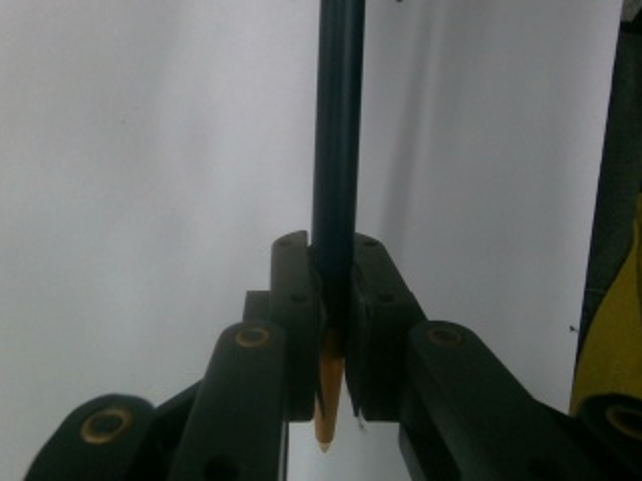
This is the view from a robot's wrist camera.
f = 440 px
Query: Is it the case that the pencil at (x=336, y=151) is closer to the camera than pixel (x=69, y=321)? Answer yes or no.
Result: Yes.
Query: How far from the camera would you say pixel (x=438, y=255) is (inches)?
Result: Pixel (x=438, y=255) sits about 6.4 inches away.
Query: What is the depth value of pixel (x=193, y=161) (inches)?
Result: I'd say 6.5 inches.
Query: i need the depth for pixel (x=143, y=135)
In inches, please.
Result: It's about 6.5 inches away.
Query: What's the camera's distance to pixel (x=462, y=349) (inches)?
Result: Roughly 2.7 inches from the viewpoint.
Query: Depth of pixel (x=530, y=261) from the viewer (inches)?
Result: Depth: 6.4 inches.
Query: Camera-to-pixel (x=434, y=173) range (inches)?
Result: About 6.6 inches.
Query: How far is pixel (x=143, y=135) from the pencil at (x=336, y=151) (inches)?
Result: Approximately 4.3 inches.
